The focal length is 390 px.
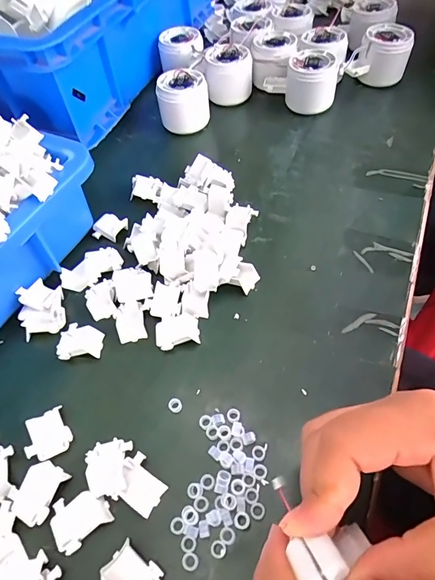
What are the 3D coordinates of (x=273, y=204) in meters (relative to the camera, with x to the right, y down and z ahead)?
(0.056, -0.085, 0.391)

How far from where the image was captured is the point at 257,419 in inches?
10.59

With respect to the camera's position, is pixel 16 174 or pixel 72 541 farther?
pixel 16 174

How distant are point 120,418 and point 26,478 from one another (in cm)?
6.8

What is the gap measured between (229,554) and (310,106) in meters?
0.454

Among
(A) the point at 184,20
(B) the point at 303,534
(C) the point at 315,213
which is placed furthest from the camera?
(A) the point at 184,20

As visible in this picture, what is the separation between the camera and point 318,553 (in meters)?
0.156

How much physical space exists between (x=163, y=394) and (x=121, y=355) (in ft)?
0.161

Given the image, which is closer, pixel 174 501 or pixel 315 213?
pixel 174 501

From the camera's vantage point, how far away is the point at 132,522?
239mm

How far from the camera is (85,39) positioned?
40.2cm

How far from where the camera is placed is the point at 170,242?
33.3cm

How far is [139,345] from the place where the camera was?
1.016 feet

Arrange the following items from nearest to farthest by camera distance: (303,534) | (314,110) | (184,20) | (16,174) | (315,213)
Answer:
1. (303,534)
2. (16,174)
3. (315,213)
4. (314,110)
5. (184,20)

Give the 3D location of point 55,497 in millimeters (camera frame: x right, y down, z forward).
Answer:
(-101, 130, 245)

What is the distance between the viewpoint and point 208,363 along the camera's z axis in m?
0.297

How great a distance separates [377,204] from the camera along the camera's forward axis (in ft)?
1.235

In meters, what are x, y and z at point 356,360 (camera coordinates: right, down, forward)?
(0.103, 0.052, 0.289)

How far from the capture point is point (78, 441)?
0.271m

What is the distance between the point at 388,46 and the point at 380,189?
200mm

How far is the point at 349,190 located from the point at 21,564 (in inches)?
15.45

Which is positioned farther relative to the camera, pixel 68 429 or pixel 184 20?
pixel 184 20

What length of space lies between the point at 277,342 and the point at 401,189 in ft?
0.696
